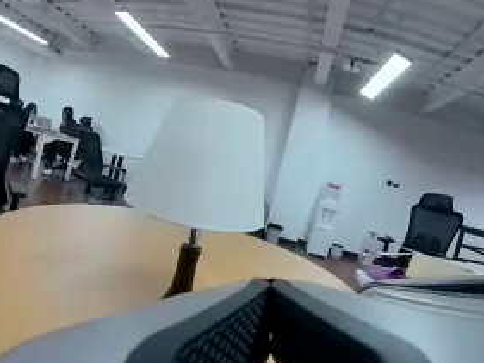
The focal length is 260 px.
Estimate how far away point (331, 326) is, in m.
0.074
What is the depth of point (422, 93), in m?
4.194
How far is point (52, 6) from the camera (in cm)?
359.3
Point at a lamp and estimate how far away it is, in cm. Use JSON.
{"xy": [198, 169], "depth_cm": 31.4}
